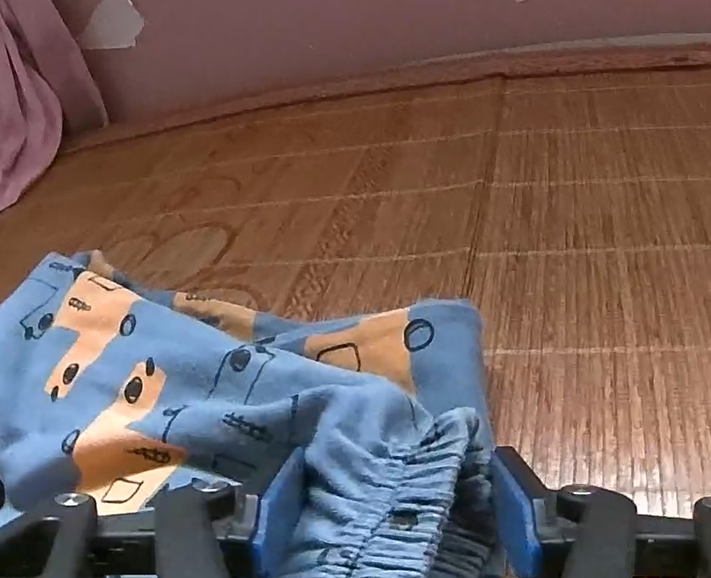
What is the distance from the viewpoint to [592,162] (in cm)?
30.4

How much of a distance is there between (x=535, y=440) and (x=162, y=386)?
0.113 m

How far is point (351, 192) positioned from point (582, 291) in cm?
15.1

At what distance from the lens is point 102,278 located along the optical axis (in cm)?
22.7

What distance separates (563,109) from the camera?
36.3cm

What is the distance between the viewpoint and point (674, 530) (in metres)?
0.084

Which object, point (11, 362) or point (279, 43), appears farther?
point (279, 43)

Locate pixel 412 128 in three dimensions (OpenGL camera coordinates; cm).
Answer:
(3.5, 10.1, -38.8)

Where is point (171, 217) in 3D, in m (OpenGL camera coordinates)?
(-0.113, 0.044, -0.375)

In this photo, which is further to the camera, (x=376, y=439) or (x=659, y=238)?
(x=659, y=238)

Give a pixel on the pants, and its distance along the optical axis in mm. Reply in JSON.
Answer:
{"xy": [219, 390], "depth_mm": 176}

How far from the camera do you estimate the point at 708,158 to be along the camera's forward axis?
0.924 feet

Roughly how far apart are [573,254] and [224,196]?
0.219 m

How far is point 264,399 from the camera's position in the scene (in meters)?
0.167

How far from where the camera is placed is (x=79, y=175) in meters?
0.500

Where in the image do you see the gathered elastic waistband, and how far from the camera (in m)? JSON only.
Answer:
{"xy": [389, 542], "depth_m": 0.114}

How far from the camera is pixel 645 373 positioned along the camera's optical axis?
187mm

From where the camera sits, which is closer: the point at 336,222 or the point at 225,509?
the point at 225,509

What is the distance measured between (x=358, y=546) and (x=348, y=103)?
0.383m
